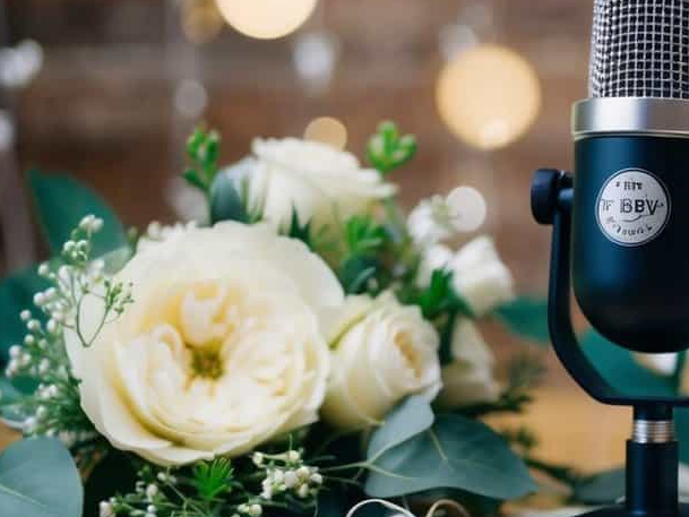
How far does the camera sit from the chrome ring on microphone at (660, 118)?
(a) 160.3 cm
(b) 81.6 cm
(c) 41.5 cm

b

